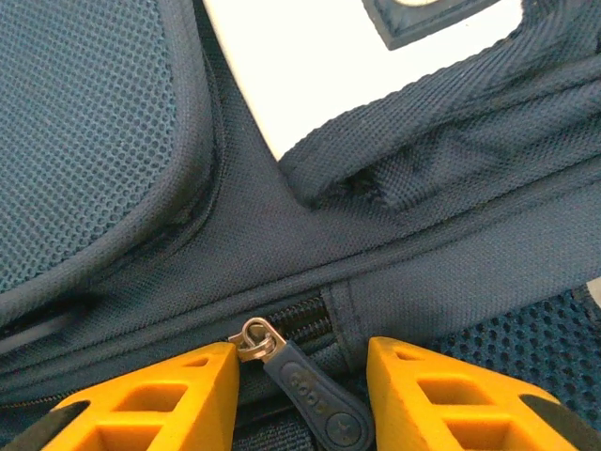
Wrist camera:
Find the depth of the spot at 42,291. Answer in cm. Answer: 7.7cm
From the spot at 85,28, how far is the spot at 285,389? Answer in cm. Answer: 9.4cm
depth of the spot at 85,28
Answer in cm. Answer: 8.1cm
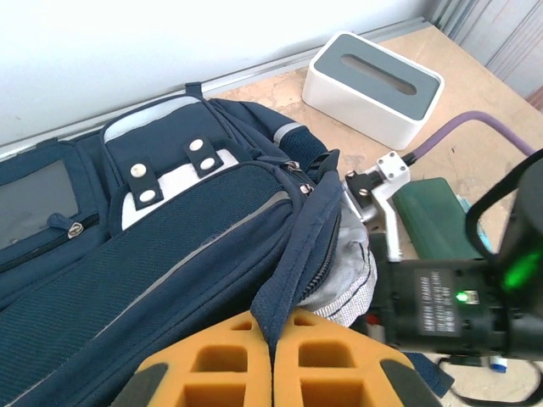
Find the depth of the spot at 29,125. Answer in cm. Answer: 46.2cm
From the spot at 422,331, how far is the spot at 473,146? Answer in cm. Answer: 43.3cm
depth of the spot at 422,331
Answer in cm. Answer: 18.0cm
